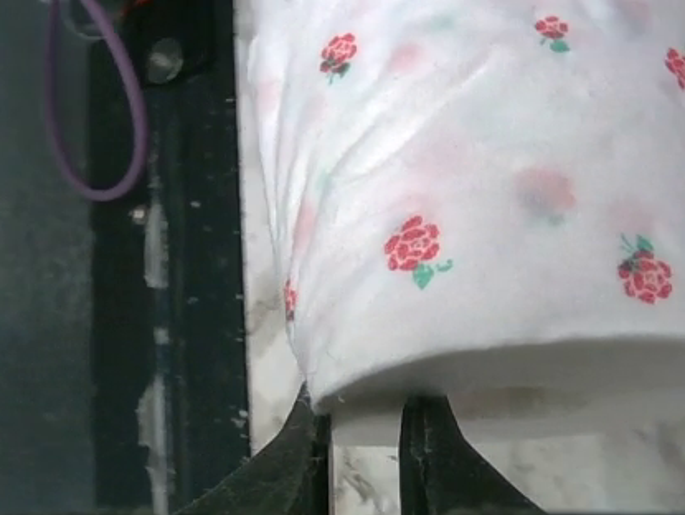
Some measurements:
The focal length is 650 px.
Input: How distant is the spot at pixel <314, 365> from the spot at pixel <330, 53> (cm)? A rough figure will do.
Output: 6 centimeters.
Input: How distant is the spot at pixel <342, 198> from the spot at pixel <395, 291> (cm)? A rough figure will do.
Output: 2 centimeters.
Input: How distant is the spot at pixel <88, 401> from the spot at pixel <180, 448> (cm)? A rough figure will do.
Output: 9 centimeters.
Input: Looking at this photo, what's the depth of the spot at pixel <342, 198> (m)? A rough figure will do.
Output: 0.12 meters.
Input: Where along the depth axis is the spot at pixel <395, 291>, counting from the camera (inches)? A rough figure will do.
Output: 4 inches.
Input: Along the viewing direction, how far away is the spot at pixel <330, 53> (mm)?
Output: 134 millimeters.
